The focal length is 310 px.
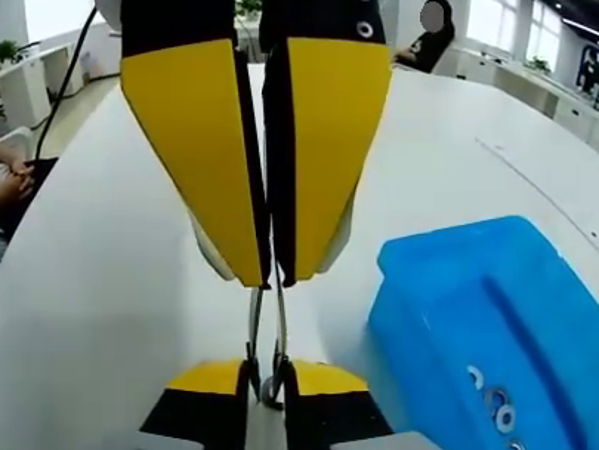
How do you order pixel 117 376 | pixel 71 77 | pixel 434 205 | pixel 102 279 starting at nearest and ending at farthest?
pixel 117 376 → pixel 102 279 → pixel 434 205 → pixel 71 77

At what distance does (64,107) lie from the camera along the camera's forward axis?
8.979 feet

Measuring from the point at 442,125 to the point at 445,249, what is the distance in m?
0.36

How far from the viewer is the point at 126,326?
5.80 inches

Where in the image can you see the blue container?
(564, 363)

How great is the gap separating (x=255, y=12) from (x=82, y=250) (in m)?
3.19

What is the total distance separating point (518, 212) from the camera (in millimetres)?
269

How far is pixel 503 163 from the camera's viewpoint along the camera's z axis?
0.36 m

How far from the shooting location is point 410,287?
0.399 feet

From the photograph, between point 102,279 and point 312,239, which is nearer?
point 312,239

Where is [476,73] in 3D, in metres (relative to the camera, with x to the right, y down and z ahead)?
(1.883, -1.544, 2.600)

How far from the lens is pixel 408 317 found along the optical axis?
0.12 metres

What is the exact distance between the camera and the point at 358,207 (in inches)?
9.81

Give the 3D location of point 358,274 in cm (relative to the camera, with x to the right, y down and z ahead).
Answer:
(3.8, 3.1, 19.4)

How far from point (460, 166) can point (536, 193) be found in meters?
0.11

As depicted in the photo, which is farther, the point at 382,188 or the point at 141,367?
the point at 382,188

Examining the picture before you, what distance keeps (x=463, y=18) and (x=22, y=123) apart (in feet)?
19.41

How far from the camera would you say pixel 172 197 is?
24.1 cm
